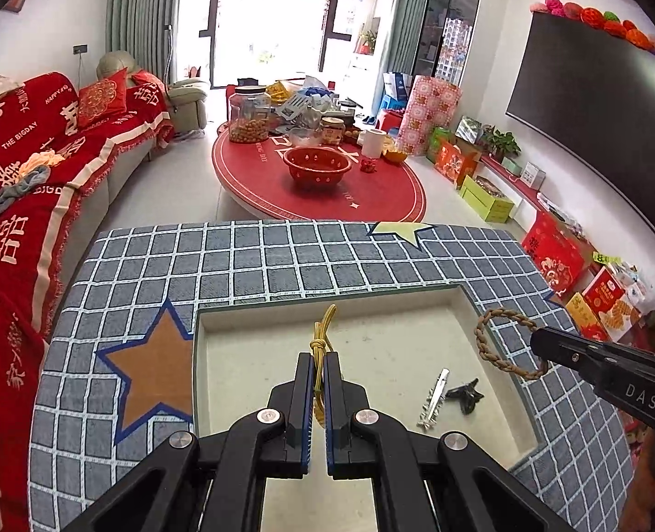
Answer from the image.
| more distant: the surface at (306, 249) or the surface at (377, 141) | The surface at (377, 141). |
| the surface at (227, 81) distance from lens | 3.581 m. |
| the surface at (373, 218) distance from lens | 0.671 m. |
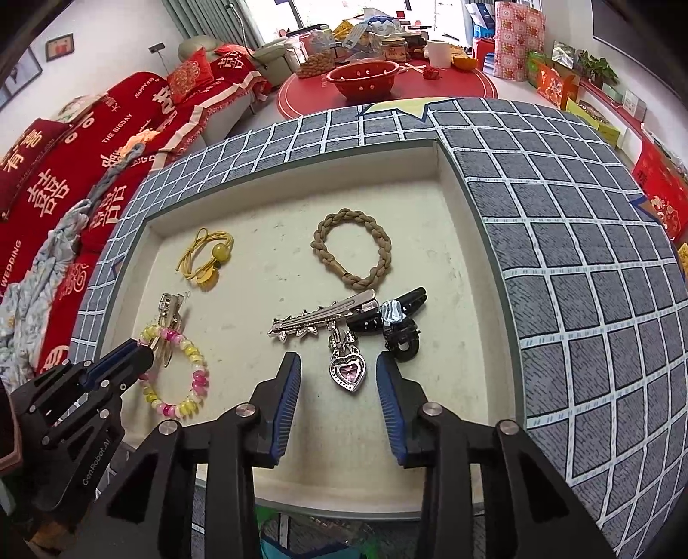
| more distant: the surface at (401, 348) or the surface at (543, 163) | The surface at (543, 163). |
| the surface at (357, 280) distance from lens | 0.151 m. |
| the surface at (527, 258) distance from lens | 0.135 m. |
